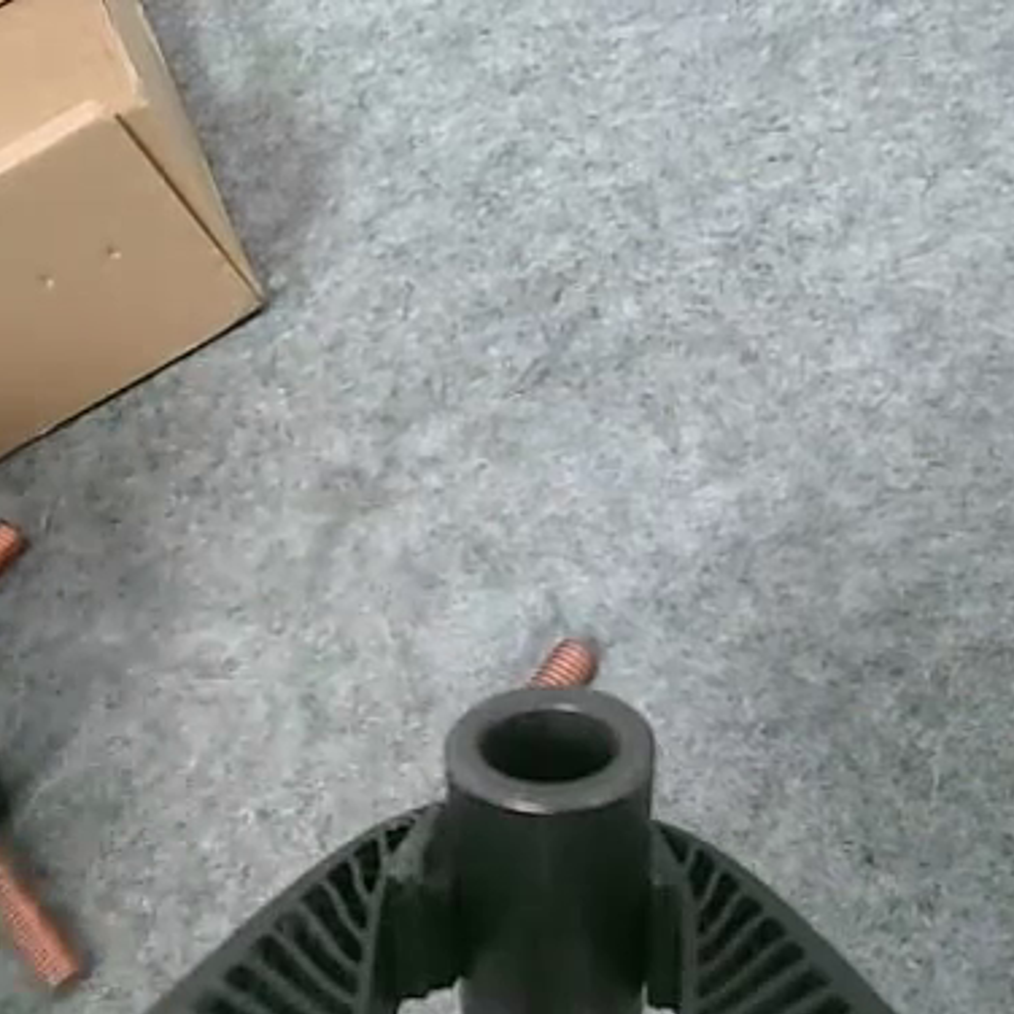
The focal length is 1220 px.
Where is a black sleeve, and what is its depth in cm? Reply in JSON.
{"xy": [551, 893], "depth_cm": 11.4}
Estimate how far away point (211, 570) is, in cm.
28.4
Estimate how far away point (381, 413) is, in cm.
29.1
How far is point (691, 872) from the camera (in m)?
0.122
